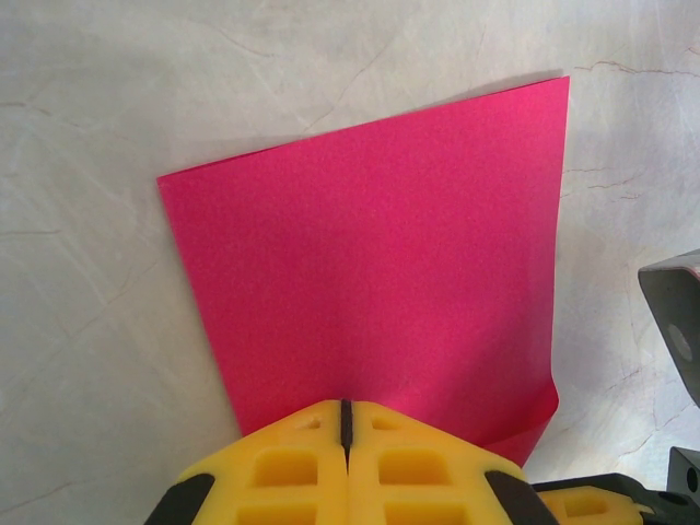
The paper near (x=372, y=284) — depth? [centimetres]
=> 8.9 centimetres
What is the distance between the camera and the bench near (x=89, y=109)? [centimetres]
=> 5.6 centimetres
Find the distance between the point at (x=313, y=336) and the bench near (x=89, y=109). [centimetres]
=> 5.3 centimetres
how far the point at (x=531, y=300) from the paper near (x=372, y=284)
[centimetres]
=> 5.8 centimetres
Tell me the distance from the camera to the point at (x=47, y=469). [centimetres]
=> 6.6 centimetres
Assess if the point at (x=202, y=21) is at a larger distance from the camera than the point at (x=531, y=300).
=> No
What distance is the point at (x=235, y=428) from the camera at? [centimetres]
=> 8.1 centimetres
